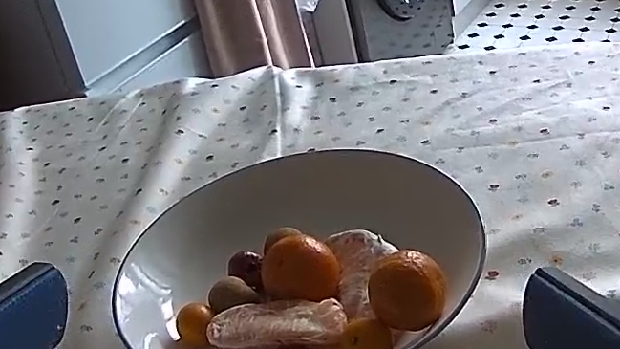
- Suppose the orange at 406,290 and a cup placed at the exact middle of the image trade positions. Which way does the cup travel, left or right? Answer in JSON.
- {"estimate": "right"}
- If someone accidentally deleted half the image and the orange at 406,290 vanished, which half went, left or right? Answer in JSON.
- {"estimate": "right"}
